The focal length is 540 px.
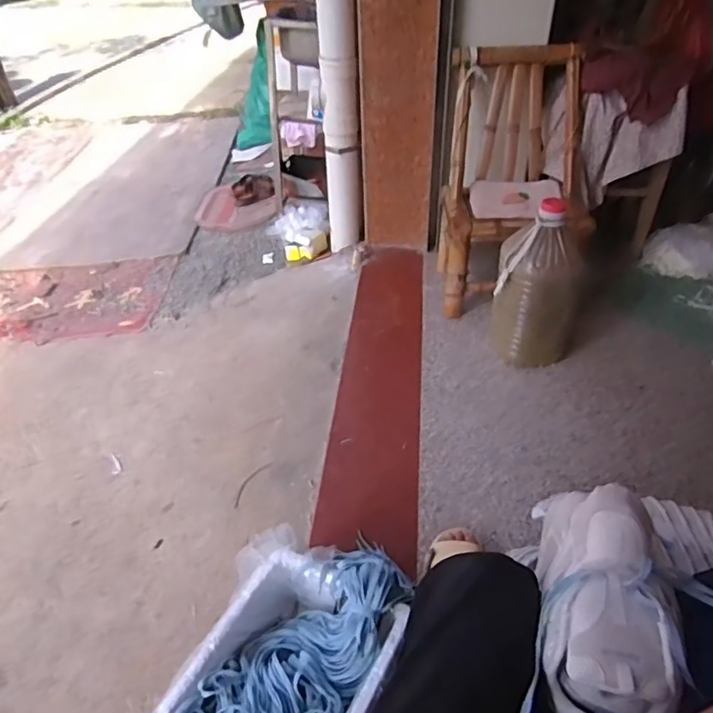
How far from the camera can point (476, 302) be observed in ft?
5.329

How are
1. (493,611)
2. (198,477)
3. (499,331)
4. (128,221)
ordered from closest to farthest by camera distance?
(493,611) < (198,477) < (499,331) < (128,221)

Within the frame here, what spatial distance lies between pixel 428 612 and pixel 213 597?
61.4 cm

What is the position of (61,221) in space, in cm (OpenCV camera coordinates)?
(-119.3, -54.1, 229.1)

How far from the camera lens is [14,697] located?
936 mm

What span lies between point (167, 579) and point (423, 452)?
595 millimetres

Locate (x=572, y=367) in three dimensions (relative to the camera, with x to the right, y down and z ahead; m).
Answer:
(0.569, 0.030, 1.414)

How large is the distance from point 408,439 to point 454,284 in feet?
1.706

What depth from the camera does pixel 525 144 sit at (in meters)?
1.604

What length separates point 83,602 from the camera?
1.057 m

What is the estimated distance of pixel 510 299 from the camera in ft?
4.416

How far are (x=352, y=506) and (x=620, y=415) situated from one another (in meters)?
0.690

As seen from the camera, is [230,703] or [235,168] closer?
[230,703]

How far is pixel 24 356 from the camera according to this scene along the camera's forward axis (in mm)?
1731

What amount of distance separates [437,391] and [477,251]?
1.826ft

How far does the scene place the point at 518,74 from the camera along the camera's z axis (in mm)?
1531

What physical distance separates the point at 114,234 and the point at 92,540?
1478 mm

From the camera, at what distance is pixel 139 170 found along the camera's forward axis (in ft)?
8.769

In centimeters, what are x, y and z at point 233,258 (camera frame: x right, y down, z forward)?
(-46.4, -36.8, 211.1)

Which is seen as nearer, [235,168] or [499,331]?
[499,331]

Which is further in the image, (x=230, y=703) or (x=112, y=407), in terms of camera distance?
(x=112, y=407)

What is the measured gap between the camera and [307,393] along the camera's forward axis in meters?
1.419

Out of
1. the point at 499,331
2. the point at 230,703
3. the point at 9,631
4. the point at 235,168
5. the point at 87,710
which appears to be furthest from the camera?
the point at 235,168
